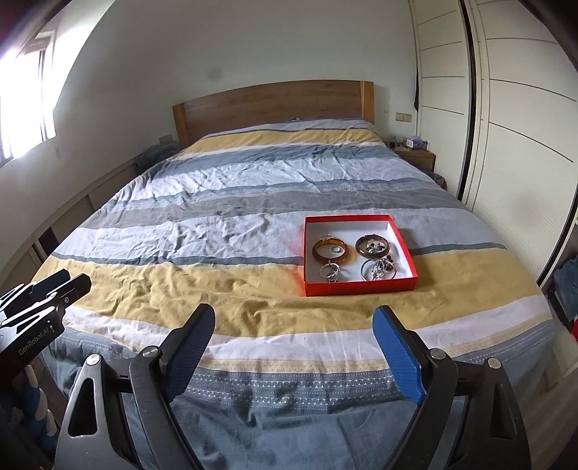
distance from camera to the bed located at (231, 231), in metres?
0.567
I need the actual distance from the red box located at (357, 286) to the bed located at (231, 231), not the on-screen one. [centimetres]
35.7
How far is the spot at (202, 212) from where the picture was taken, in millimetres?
662
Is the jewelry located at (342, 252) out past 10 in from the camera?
yes
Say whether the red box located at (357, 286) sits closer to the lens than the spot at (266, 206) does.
yes
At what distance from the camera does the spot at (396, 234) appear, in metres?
0.455
